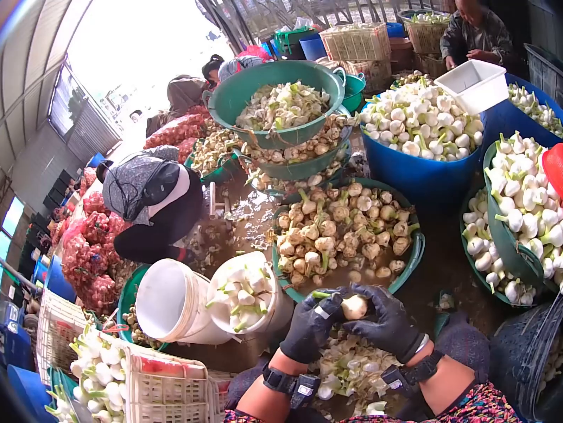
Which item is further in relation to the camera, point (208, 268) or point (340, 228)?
point (208, 268)

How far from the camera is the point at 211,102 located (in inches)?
30.68

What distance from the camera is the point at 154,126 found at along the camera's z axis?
7.356ft

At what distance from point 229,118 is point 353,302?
93.7cm

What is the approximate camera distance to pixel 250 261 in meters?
0.756

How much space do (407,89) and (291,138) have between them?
24.62 inches

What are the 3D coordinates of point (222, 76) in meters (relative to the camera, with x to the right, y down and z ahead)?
(-0.488, -1.090, 1.462)

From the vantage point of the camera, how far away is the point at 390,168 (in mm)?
736

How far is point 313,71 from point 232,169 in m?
0.848

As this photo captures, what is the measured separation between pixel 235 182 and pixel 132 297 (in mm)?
1041

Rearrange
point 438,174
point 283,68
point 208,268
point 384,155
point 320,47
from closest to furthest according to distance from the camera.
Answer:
point 438,174 < point 384,155 < point 283,68 < point 208,268 < point 320,47

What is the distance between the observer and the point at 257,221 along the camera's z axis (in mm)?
1207

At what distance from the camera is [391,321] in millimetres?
258

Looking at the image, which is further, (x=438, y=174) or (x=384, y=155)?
(x=384, y=155)

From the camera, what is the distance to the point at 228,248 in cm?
117.6

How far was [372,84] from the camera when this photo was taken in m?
1.649

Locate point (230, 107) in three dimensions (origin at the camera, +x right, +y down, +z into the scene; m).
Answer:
(-0.242, -0.490, 0.922)

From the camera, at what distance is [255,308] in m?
0.626

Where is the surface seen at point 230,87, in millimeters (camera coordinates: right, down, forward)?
(-239, -571, 869)

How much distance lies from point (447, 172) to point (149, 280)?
1200 mm

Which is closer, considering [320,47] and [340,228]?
[340,228]

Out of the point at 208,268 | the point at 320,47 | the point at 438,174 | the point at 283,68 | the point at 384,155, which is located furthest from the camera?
the point at 320,47

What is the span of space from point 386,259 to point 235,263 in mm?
547
